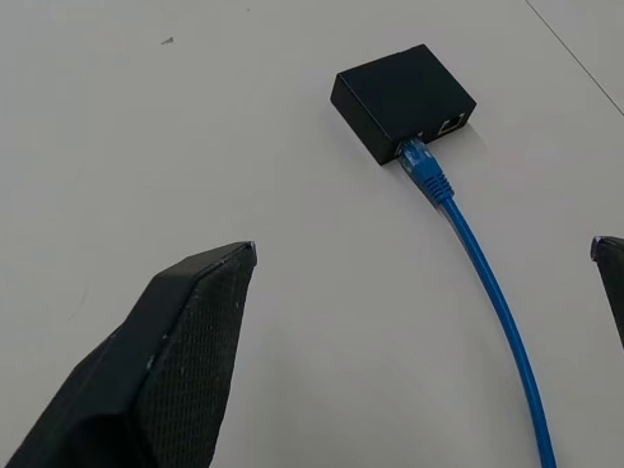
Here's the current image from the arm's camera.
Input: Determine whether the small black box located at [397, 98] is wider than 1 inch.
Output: Yes
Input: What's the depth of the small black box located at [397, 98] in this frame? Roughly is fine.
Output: Roughly 22 centimetres
